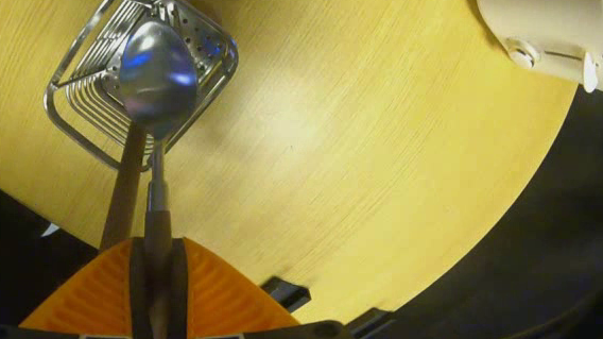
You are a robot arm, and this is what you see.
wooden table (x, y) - [345, 32]
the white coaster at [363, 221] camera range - not in frame
